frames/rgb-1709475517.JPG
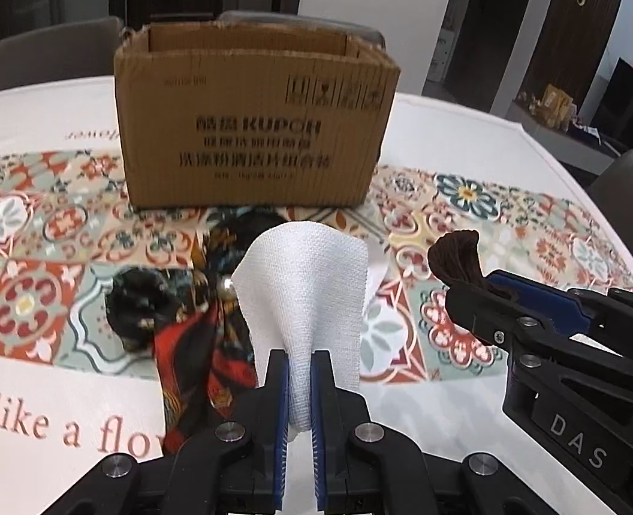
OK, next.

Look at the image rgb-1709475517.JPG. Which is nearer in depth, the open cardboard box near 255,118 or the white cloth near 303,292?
the white cloth
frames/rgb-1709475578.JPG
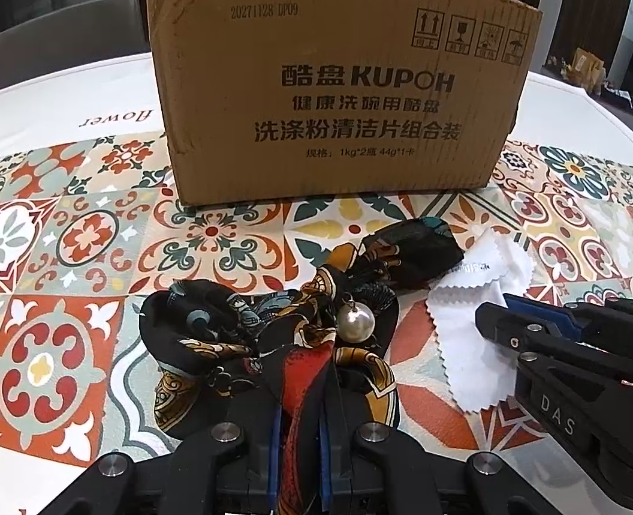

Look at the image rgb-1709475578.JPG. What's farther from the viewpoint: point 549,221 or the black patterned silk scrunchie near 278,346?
point 549,221
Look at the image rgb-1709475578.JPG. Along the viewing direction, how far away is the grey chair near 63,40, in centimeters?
~47.6 centimetres
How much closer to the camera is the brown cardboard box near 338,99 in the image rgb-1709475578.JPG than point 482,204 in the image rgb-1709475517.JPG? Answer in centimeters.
24.3 centimetres
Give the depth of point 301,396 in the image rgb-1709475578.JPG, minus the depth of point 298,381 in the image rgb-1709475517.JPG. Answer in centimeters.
-2.5 centimetres
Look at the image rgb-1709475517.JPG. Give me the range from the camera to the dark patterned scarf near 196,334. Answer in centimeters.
~19.1 centimetres
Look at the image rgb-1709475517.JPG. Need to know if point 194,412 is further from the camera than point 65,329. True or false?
false
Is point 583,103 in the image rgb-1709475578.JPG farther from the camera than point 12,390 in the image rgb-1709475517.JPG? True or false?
true
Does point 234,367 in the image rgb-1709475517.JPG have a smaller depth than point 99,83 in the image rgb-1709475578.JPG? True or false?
true
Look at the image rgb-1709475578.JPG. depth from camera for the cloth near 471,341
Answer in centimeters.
~18.2 centimetres
